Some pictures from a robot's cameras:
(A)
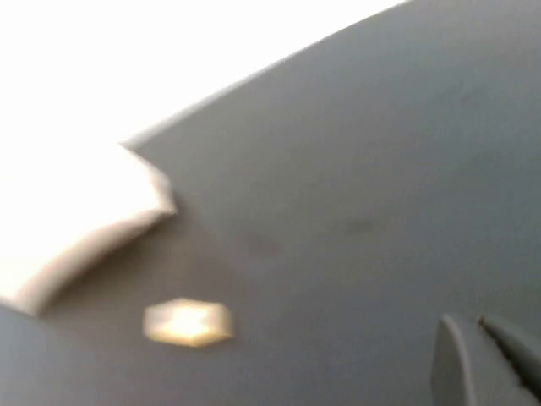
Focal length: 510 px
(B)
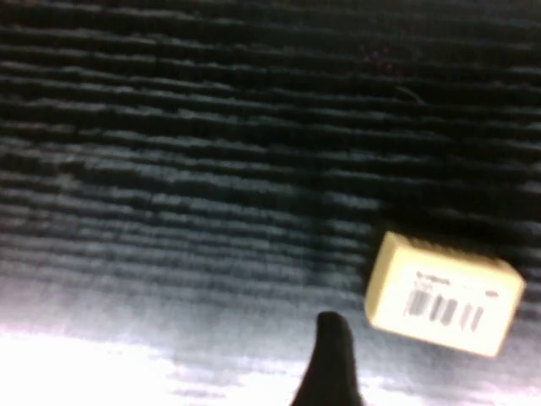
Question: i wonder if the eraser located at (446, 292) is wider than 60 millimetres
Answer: no

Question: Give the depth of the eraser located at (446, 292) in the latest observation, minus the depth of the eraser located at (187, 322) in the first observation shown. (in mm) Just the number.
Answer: -236

